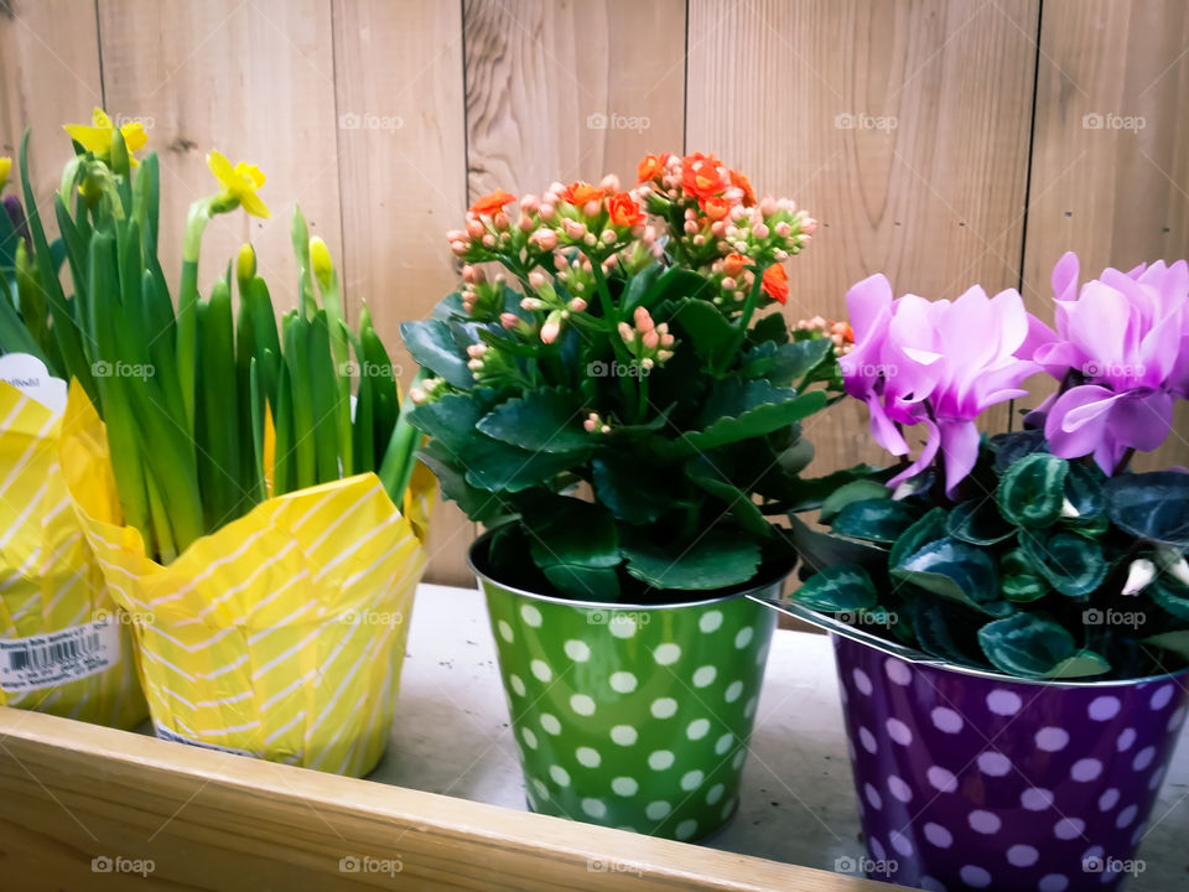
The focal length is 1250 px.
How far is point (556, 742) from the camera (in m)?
0.52
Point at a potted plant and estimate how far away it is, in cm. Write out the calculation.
Location: (624, 472)
Opposite edges: (614, 180), (634, 829)
Apparent size = sqrt((634 - 614)^2 + (829 - 180)^2) = 649 px
Real size: about 25.9 cm
Depth = focal length * real size / apparent size = 1250 * 25.9 / 649 = 49.9 cm
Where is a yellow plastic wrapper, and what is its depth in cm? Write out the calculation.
Location: (268, 615)
Opposite edges: (78, 514), (398, 678)
Apparent size = sqrt((398 - 78)^2 + (678 - 514)^2) = 360 px
Real size: about 14.9 cm
Depth = focal length * real size / apparent size = 1250 * 14.9 / 360 = 51.7 cm
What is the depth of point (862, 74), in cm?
67.0
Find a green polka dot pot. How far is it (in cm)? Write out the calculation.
Location: (632, 703)
Opposite edges: (498, 653), (746, 747)
Apparent size = sqrt((746 - 498)^2 + (747 - 653)^2) = 265 px
Real size: about 10.8 cm
Depth = focal length * real size / apparent size = 1250 * 10.8 / 265 = 50.9 cm
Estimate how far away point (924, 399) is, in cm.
45.7
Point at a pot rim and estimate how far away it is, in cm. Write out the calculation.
Location: (616, 605)
Opposite edges: (467, 565), (774, 605)
Apparent size = sqrt((774 - 467)^2 + (605 - 565)^2) = 310 px
Real size: about 12.9 cm
Depth = focal length * real size / apparent size = 1250 * 12.9 / 310 = 52.0 cm
